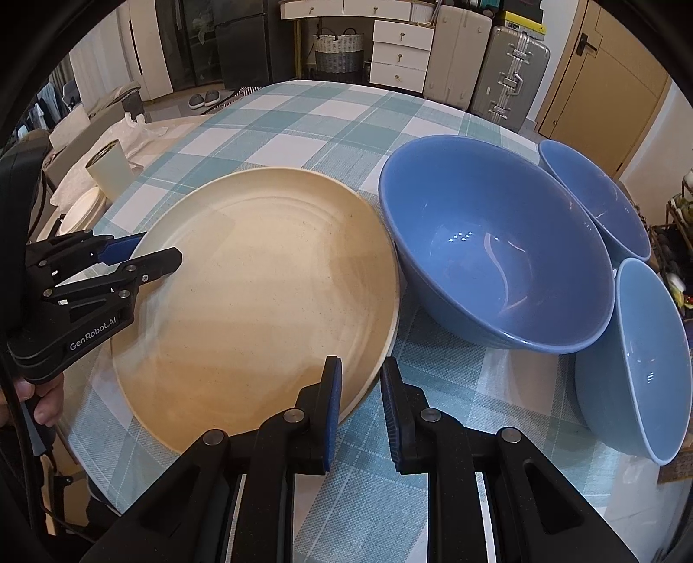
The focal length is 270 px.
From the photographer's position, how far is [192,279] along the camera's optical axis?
0.16 m

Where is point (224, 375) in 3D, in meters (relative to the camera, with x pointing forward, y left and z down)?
(0.144, 0.083, 0.047)

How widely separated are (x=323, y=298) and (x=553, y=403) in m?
0.19

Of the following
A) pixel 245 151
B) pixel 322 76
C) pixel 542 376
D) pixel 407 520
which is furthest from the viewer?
pixel 322 76

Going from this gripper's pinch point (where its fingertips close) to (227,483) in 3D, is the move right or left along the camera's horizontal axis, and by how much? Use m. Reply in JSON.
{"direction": "left", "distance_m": 0.038}

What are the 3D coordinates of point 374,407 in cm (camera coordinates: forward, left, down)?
(15.3, -1.0, 6.6)

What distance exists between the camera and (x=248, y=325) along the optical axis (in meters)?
0.16

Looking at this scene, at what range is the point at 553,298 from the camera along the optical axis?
15.5 centimetres

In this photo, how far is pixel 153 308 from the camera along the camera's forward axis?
0.15 m

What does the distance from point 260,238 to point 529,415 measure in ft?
0.76

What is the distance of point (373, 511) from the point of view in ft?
0.40

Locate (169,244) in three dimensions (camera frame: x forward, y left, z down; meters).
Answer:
(0.162, 0.145, -0.042)

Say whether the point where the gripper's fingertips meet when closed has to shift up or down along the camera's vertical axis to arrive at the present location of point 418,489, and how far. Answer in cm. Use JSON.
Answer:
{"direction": "down", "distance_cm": 8.0}

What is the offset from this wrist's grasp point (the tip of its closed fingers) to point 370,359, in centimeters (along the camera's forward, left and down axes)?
(0.5, -0.5, -0.6)

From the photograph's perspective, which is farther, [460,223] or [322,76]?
[322,76]

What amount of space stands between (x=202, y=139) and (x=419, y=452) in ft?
1.49

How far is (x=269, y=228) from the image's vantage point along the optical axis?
0.18 m

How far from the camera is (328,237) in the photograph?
17.1 cm

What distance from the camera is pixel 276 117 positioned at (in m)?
0.33

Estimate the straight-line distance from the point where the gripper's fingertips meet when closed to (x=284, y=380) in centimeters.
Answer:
4.7

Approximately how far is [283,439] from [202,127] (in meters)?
0.48

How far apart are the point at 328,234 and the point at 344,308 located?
2.09 inches

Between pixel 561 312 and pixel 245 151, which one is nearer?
pixel 561 312

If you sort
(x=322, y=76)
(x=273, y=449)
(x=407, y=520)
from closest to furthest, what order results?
1. (x=273, y=449)
2. (x=407, y=520)
3. (x=322, y=76)

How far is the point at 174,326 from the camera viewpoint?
15.5 centimetres

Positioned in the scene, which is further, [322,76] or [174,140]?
[322,76]

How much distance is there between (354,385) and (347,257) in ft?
0.26
